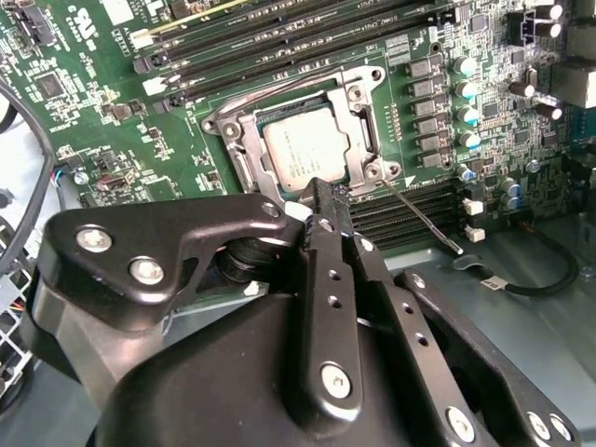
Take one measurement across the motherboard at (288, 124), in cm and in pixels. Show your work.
True size ~ 30.1 cm
Edges: (43, 124), (576, 124)
Apparent size = 576 - 43 = 533 px
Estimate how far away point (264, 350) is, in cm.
7.2
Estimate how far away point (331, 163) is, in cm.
21.0
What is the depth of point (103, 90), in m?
0.197
